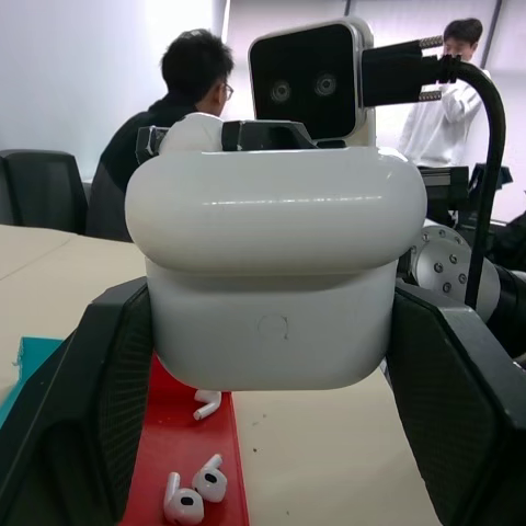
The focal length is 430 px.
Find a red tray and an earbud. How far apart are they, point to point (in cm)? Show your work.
Red tray: at (182, 443), depth ≈ 27.7 cm
Earbud: at (182, 503), depth ≈ 21.8 cm
Gap in the image plane ≈ 1.0 cm
Depth gap = 27.7 - 21.8 = 5.9 cm
Total distance = √(gap in the image plane² + depth gap²) = √(1.0² + 5.9²) = 6.0 cm
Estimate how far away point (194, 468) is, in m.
0.258
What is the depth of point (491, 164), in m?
0.164
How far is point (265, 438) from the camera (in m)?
0.309
